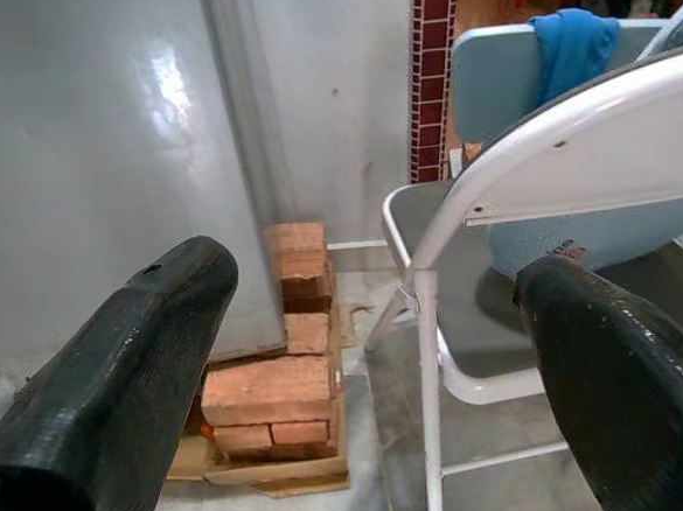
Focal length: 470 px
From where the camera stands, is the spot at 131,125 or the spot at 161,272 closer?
the spot at 161,272

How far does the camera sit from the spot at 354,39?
85.6cm

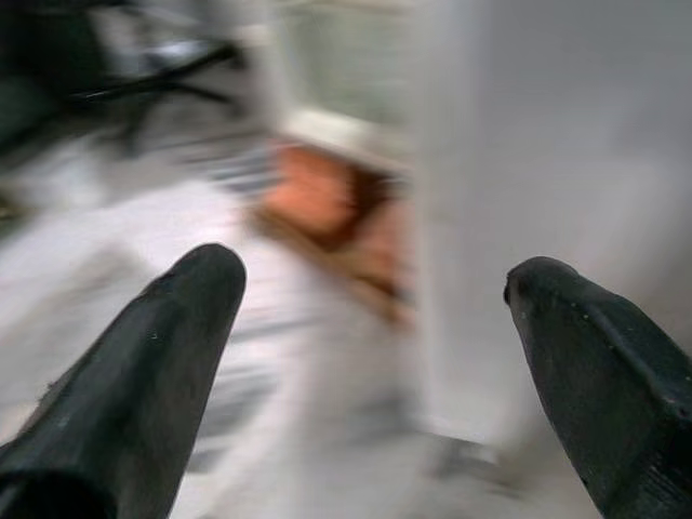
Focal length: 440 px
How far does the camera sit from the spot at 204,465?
76.6cm

